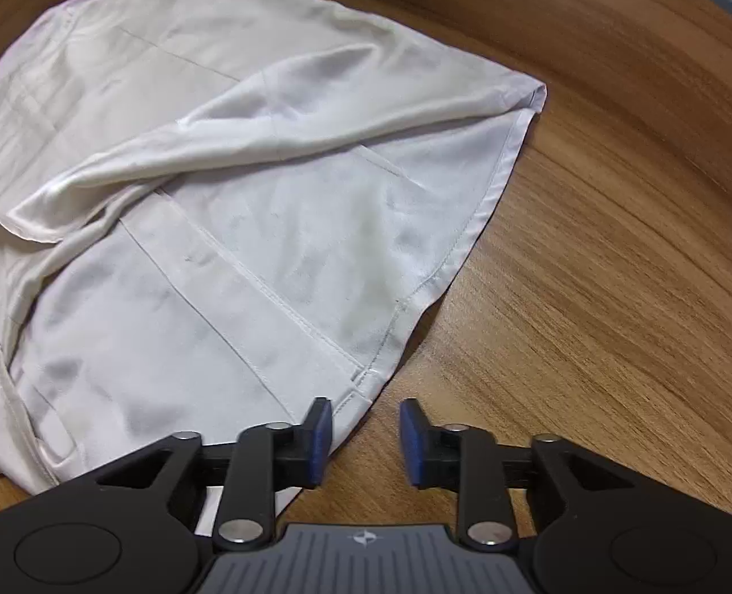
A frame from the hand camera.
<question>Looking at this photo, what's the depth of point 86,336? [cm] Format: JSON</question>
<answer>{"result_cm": 20.7}</answer>
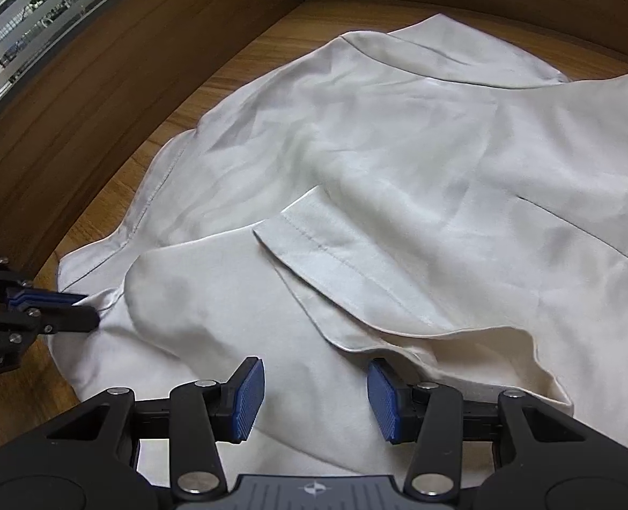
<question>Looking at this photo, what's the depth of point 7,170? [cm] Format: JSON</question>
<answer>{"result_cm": 26.1}</answer>
